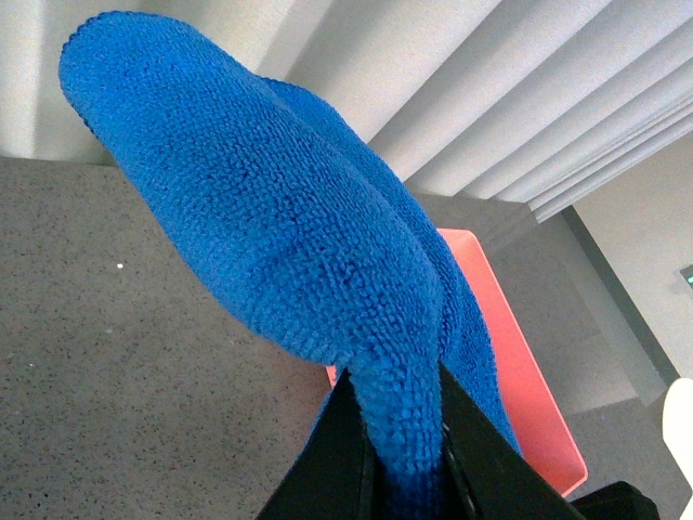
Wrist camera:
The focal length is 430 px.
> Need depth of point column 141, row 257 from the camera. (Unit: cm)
approximately 42.4 cm
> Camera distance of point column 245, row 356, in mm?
approximately 429 mm
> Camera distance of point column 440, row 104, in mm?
approximately 604 mm
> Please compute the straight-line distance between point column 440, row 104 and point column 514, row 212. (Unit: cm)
approximately 53.3 cm
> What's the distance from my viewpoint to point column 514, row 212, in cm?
approximately 104.8 cm
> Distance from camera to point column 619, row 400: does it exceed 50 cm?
yes
